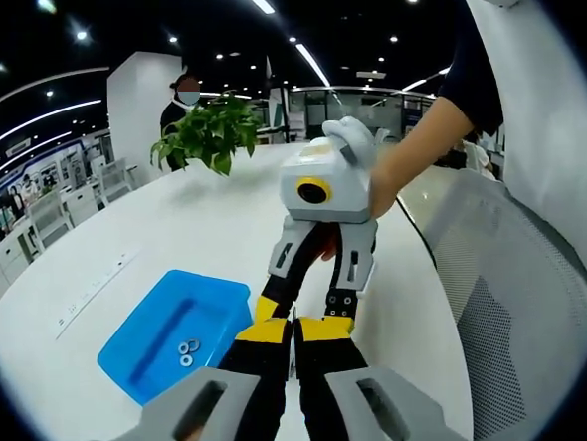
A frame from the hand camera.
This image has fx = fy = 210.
Is the surface at x=402, y=331 or is the surface at x=324, y=103 the farther one from the camera?
(a) the surface at x=402, y=331 (b) the surface at x=324, y=103
(b) the surface at x=324, y=103
From where this photo was taken, how far away is the surface at x=325, y=91?
(a) 7.9 metres (b) 3.3 metres (c) 5.1 metres (d) 2.1 metres
(c) 5.1 metres
camera to the surface at x=272, y=94 distance pls
(a) 1.3 metres (b) 1.9 metres
(b) 1.9 metres
What's the extra depth of the surface at x=340, y=99 beyond the surface at x=226, y=340?
(a) 5.0 metres (b) 8.1 metres
(a) 5.0 metres
Kindly provide the distance between the surface at x=226, y=340 and the surface at x=340, y=99.
(a) 6.3 metres (b) 9.6 metres (c) 14.8 metres
(a) 6.3 metres
the depth at the surface at x=198, y=112?
(a) 0.6 metres (b) 1.2 metres
(a) 0.6 metres
Taking depth into account, what's the distance between the surface at x=198, y=112 and the surface at x=324, y=103?
(a) 2.6 metres (b) 5.6 metres
(b) 5.6 metres
